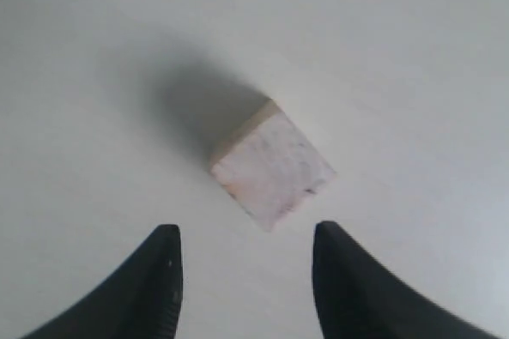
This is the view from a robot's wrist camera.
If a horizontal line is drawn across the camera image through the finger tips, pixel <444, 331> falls below it.
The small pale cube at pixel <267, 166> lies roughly 6 cm from the fingertips.
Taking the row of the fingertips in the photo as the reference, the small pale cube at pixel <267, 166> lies above it.
